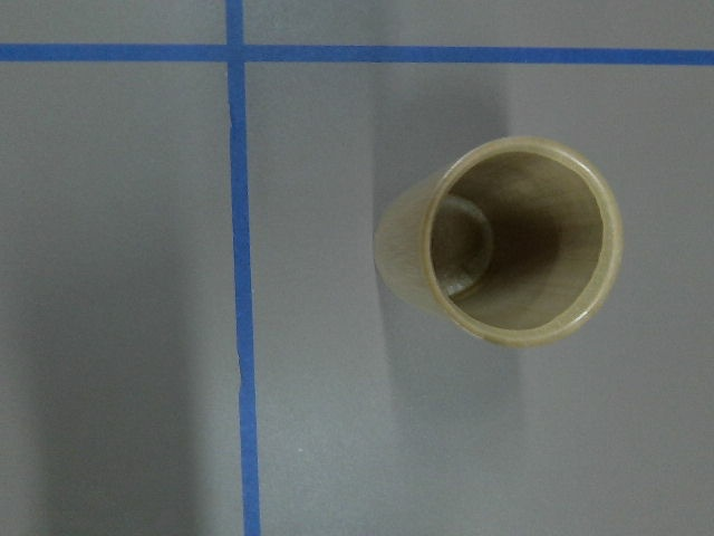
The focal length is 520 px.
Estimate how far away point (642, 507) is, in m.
0.35
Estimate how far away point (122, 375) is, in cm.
31.3
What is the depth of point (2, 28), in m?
0.30
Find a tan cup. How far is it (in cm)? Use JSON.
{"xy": [504, 245], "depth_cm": 31.1}
